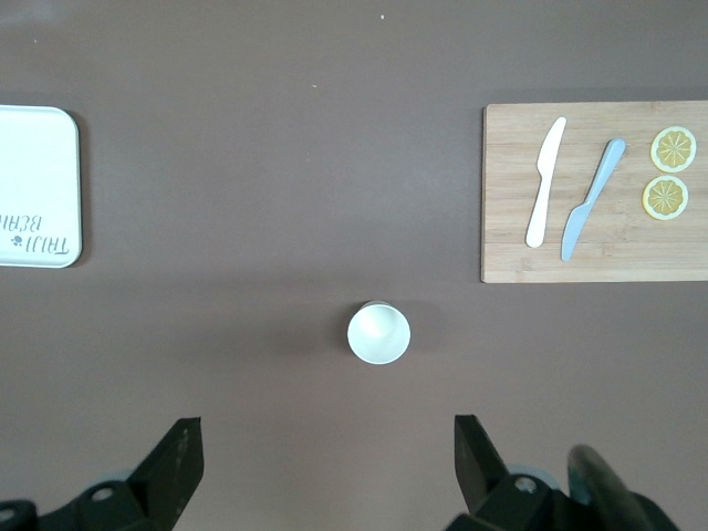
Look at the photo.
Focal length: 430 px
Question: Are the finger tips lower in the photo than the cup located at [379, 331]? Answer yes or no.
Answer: yes

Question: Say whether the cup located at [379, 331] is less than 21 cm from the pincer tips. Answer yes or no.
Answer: no

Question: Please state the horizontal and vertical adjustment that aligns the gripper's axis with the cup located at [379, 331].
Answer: 4.8 cm right; 8.2 cm down

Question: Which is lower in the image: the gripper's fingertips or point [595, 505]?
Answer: point [595, 505]

